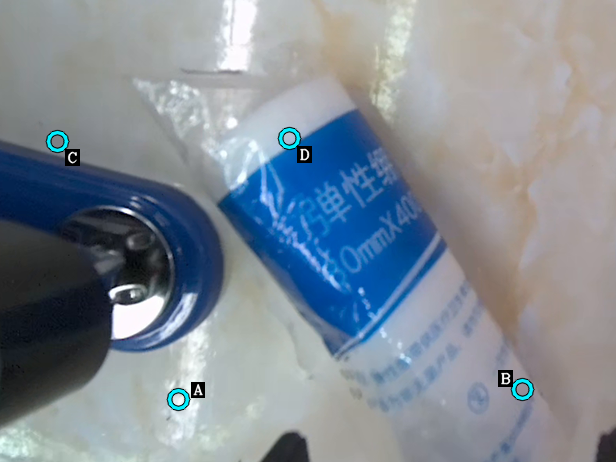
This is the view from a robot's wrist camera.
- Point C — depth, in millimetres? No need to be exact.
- around 143 mm
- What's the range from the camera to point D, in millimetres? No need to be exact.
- around 97 mm
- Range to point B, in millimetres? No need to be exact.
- around 104 mm
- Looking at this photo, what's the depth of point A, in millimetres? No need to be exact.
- around 148 mm
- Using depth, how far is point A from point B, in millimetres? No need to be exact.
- around 86 mm
